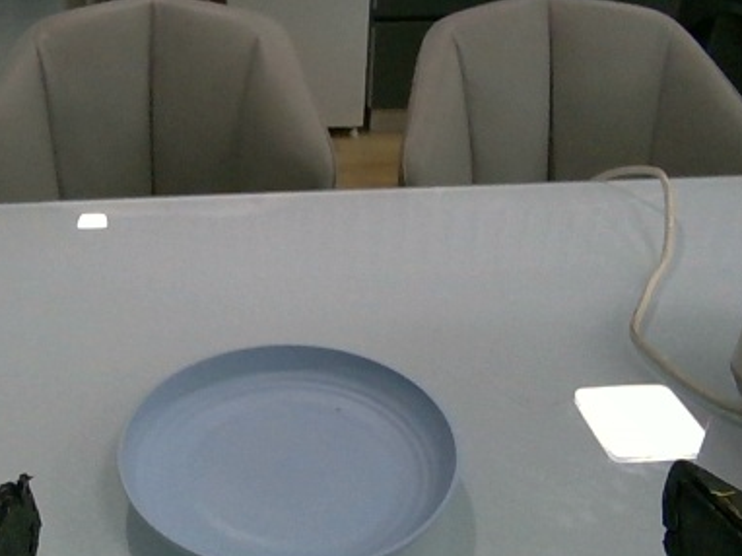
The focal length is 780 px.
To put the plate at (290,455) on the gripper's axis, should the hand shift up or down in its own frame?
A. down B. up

A. down

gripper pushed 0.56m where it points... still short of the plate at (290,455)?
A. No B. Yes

A. No

